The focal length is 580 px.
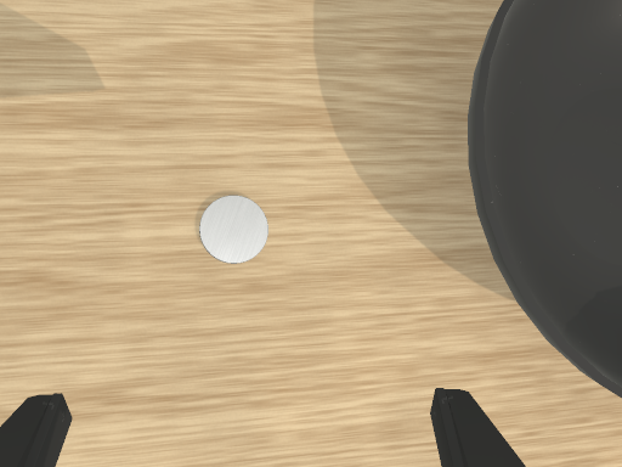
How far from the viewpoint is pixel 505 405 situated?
0.22 m

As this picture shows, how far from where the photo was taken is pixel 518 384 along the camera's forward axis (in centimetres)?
22.3

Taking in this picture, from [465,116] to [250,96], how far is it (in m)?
0.09

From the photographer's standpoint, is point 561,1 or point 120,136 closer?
point 120,136

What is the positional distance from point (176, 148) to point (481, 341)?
134mm

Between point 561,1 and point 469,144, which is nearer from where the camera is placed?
point 469,144

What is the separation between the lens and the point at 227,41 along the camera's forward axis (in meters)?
0.21

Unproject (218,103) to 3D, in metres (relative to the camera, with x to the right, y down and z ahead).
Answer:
(-0.034, -0.047, 0.209)

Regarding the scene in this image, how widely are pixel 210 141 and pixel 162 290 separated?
0.180 ft

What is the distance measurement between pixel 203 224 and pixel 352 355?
71mm

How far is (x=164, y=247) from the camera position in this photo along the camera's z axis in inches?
7.86

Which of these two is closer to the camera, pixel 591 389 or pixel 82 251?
pixel 82 251

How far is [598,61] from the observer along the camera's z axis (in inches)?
9.44

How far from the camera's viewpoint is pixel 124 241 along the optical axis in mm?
197

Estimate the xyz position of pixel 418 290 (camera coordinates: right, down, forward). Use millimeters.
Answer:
(40, 21, 218)

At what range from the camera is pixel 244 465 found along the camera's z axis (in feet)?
0.65

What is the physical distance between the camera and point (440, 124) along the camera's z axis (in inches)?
8.93

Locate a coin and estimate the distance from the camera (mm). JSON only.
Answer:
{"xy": [233, 229], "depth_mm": 203}
